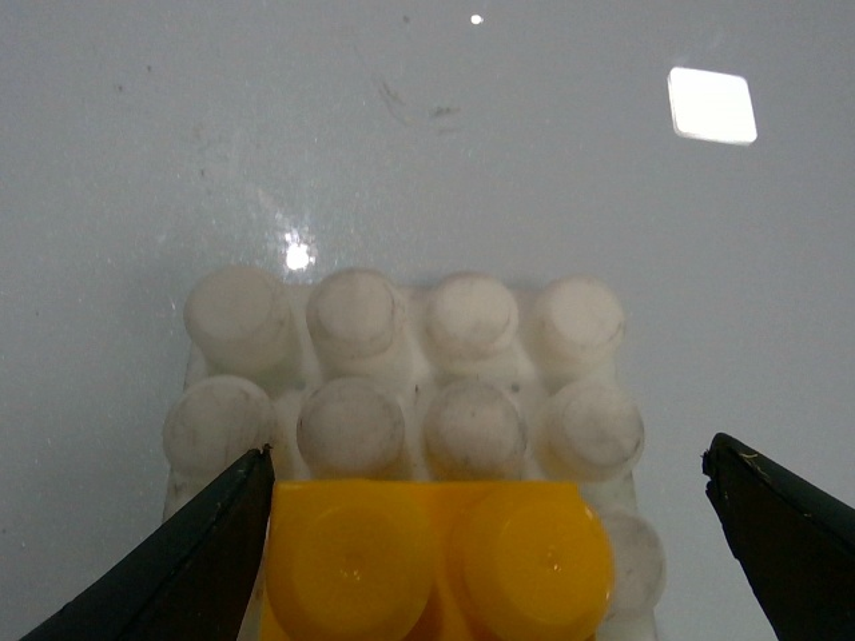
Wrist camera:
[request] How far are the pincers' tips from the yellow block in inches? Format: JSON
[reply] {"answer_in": 0.9}
